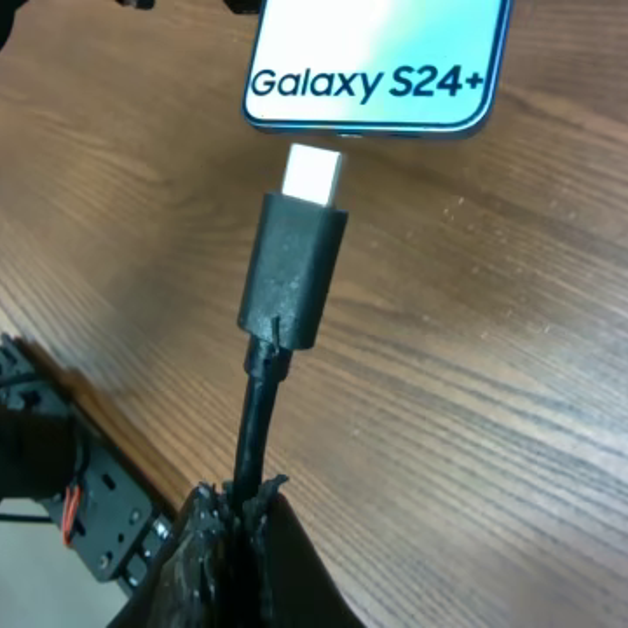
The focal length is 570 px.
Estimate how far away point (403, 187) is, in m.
0.388
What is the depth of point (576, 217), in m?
0.326
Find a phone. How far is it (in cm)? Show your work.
Position in the image: (368, 67)
Opposite edges: (252, 68), (499, 68)
Apparent size = 499 - 252 = 247 px
True size: about 7.3 cm
Distance from the camera = focal length * true size / apparent size = 570 * 7.3 / 247 = 16.8 cm
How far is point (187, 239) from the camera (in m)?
0.474
